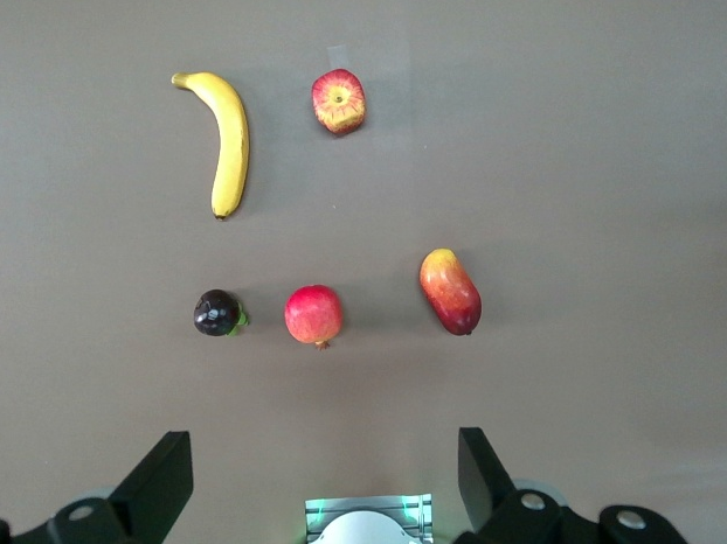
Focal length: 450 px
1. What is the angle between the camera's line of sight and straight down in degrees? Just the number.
11
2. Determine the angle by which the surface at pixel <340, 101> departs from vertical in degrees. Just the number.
84
